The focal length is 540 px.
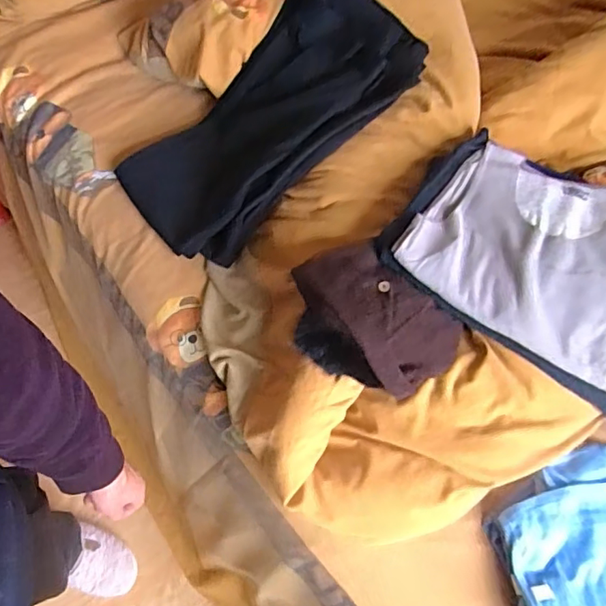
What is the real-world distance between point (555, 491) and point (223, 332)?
524mm

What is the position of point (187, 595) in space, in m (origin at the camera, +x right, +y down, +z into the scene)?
(-0.259, 0.644, 1.106)

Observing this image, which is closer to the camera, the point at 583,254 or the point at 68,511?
the point at 583,254

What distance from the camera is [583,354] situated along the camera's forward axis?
0.789m

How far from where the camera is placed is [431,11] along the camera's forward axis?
0.988 metres

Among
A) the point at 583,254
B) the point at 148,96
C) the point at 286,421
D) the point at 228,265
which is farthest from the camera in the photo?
the point at 148,96

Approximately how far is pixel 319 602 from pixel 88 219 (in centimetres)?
74.6

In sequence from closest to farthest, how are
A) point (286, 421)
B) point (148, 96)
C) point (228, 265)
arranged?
point (286, 421), point (228, 265), point (148, 96)

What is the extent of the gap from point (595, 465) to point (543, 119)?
0.537 metres

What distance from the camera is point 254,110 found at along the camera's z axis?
95.7cm

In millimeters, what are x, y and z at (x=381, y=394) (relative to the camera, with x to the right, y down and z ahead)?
(98, 132, 784)

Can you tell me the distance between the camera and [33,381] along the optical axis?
31.6 cm

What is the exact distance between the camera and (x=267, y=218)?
90.3 cm

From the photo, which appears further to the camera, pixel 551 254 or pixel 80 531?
pixel 80 531

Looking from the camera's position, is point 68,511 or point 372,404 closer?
point 372,404

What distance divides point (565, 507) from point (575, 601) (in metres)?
0.120

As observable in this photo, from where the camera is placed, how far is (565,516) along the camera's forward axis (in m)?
0.817

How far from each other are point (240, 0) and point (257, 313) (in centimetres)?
53.8

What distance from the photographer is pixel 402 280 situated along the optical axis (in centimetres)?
79.6

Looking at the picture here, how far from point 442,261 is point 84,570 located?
2.975 ft

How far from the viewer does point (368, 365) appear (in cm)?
75.7

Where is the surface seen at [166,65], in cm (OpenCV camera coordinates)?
(-26.7, -44.0, 101.9)

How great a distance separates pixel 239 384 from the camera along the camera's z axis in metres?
0.802
